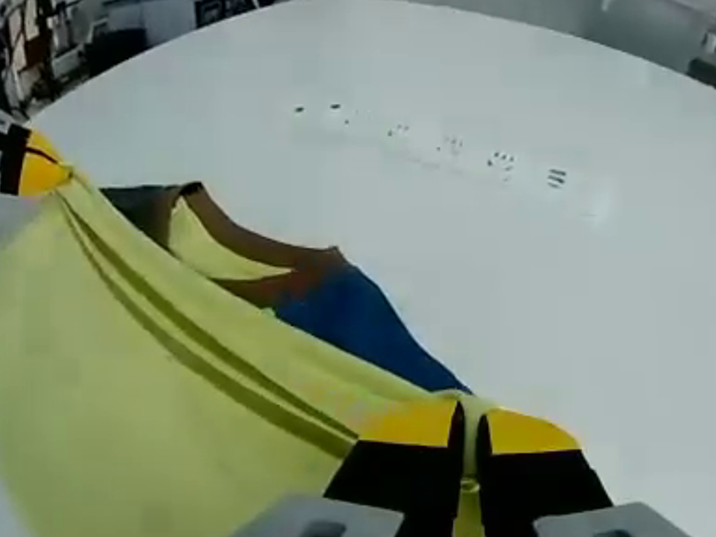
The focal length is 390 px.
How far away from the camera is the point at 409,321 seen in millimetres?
178

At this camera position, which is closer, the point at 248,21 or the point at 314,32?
the point at 314,32

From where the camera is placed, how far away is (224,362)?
0.15 metres

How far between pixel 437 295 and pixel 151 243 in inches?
6.08

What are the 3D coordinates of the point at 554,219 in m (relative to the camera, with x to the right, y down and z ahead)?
(0.121, -0.030, 0.220)

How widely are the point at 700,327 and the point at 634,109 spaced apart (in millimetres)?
322

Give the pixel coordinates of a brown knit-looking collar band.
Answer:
(273, 248)

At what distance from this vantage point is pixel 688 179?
247 millimetres

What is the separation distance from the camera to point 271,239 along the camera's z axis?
0.22m

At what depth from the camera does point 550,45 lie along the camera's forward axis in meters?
0.52

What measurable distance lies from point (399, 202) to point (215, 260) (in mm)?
115

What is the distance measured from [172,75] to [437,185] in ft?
1.35

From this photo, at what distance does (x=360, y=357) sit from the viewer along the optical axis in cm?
16.2

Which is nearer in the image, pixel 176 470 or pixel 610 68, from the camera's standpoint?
pixel 176 470

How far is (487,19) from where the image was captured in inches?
24.79

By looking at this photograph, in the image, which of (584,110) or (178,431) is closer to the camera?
(178,431)

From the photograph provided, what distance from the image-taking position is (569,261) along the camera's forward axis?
0.20 metres

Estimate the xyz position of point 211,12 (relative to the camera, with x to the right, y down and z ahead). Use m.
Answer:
(-0.887, -1.302, 1.696)
